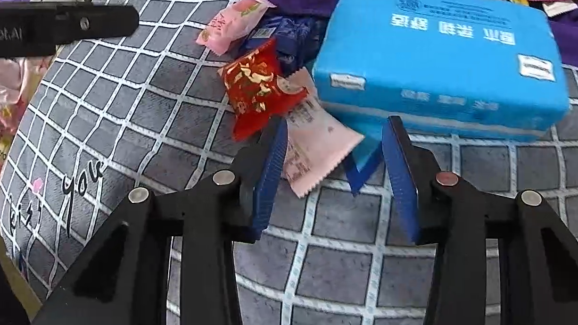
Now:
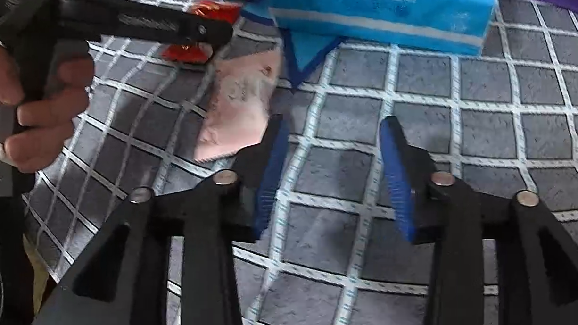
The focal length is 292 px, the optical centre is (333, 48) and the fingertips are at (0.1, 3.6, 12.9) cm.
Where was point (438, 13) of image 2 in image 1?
[516, 118]
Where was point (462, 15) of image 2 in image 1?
[536, 118]
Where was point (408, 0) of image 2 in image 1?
[491, 109]
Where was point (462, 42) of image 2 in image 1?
[524, 134]
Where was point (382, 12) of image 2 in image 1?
[458, 115]
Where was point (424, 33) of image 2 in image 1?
[491, 129]
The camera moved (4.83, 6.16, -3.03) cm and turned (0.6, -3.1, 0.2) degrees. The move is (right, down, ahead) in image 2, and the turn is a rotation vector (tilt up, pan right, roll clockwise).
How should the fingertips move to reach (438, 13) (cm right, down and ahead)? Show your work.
Match in image 1: (516, 118)
Lens distortion: too large to triangulate
Estimated depth ≈ 16.5 cm
Right of the camera ≈ 6.2 cm
Down from the camera ≈ -2.1 cm
Offset = (right, down, depth) - fingertips = (6.2, -2.1, 16.5) - (0.1, 3.6, 12.9) = (6.1, -5.7, 3.6) cm
Between the fingers? no
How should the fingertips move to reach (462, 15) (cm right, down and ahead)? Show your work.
Match in image 1: (536, 118)
Lens distortion: too large to triangulate
Estimated depth ≈ 15.9 cm
Right of the camera ≈ 7.6 cm
Down from the camera ≈ -2.0 cm
Offset = (right, down, depth) - fingertips = (7.6, -2.0, 15.9) - (0.1, 3.6, 12.9) = (7.5, -5.6, 3.0) cm
Between the fingers? no
